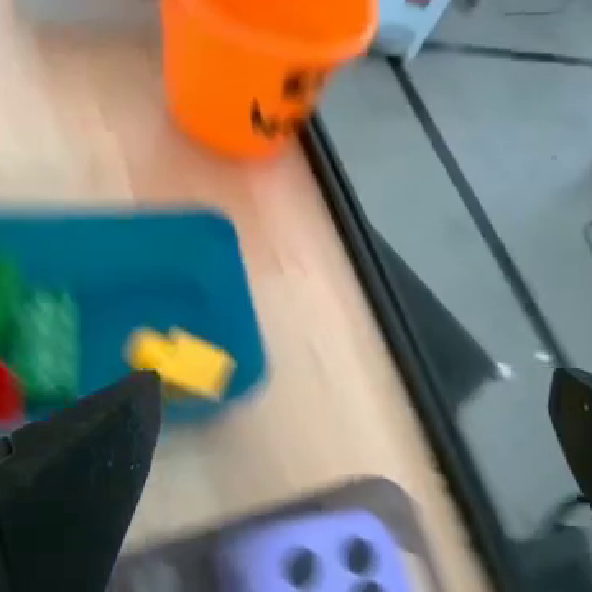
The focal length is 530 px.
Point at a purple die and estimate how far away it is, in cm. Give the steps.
Location: (328, 551)
Endpoints: (219, 550), (398, 550)
Span in the image = 398 - 219 = 179 px
Actual span ≈ 8.4 cm
Depth = focal length · actual span / span in the image = 530 · 8.4 / 179 = 24.9 cm
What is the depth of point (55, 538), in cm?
6.9
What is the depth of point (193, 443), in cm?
32.8
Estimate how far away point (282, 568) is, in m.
0.233
